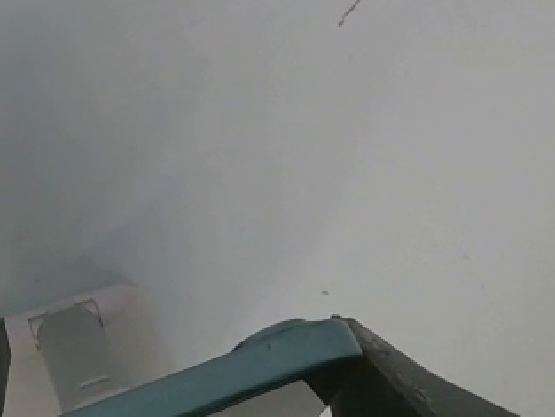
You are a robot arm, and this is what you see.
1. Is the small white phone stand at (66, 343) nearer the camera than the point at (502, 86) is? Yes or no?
yes
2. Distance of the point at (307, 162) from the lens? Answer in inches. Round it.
12 inches
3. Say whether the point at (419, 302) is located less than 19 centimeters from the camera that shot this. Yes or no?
no
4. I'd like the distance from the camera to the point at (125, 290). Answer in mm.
264 millimeters
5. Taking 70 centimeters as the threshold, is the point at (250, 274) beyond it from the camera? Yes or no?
no
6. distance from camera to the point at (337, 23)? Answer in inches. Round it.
12 inches
